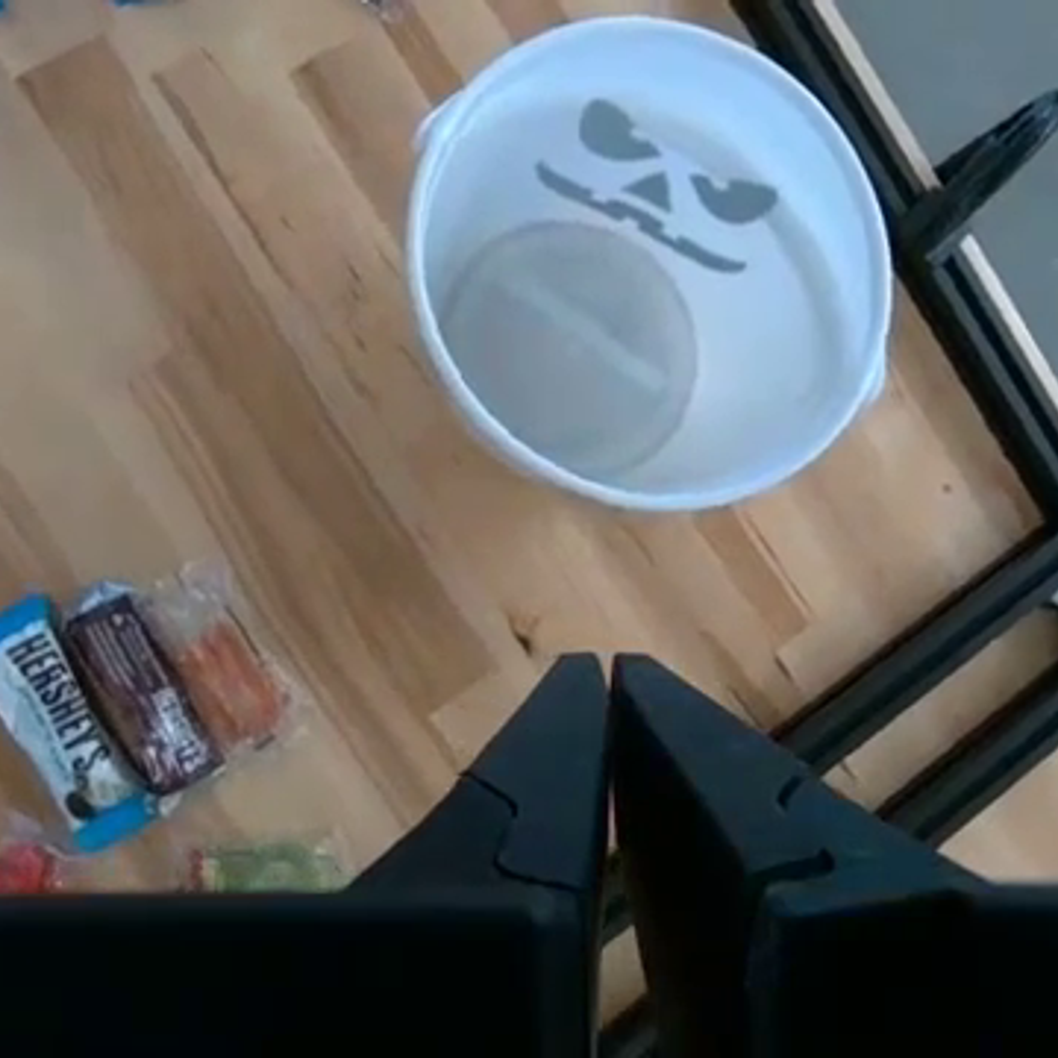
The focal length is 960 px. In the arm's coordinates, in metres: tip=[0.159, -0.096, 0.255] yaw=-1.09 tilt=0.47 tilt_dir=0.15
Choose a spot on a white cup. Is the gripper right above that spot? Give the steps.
White cup: at (642, 268)
Going straight down, the gripper lands at: (442, 635)
Gap right in the picture ≈ 0.080 m
Gap up in the picture ≈ 0.151 m
Picture right, in the arm's axes = (cos(yaw), sin(yaw)) = (cos(-1.09), sin(-1.09)) = (0.462, -0.887)
Picture up, in the arm's axes = (-sin(yaw), cos(yaw)) = (0.887, 0.462)
Move = gap right × picture right + gap up × picture up = 0.080 × (0.462, -0.887) + 0.151 × (0.887, 0.462) = (0.171, -0.001) m
Goal = tip + move = (0.159, -0.096) + (0.171, -0.001) = (0.330, -0.097) m
Length of the move = √(0.171² + (-0.001)²) = 0.171 m
Lined up (within 0.02 m)? 0.171 ≥ 0.02, so no
